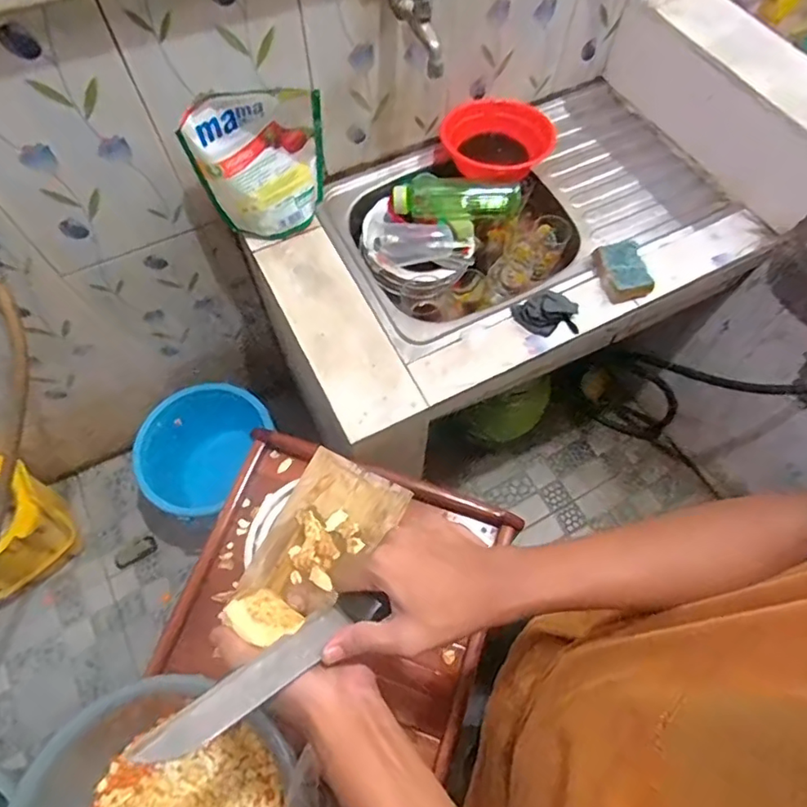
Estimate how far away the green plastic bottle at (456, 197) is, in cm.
97.8
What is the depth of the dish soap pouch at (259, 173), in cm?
86.5
